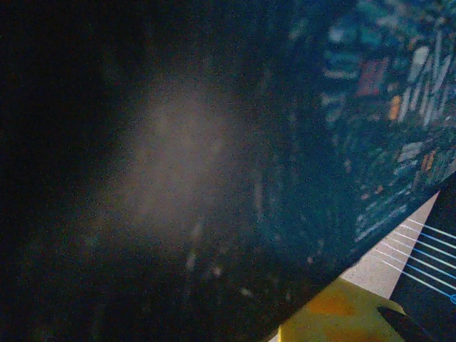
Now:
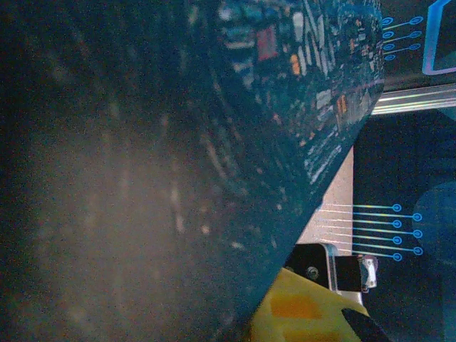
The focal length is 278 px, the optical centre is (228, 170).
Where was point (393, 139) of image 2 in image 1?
out of view
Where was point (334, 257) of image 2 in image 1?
moved
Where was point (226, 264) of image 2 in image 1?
on the gripper
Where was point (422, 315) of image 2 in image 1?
out of view
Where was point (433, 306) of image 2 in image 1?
out of view
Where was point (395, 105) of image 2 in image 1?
out of view
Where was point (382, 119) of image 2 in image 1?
out of view
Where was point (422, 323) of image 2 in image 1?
out of view
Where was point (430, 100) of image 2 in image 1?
out of view
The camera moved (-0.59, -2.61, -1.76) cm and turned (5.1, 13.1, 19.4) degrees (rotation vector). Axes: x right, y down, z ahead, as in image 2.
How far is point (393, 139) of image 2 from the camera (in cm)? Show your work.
In image 1: out of view, so can't triangulate
Depth ≈ 65.3 cm
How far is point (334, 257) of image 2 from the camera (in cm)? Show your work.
In image 1: it moved, so can't triangulate
Depth ≈ 19.5 cm
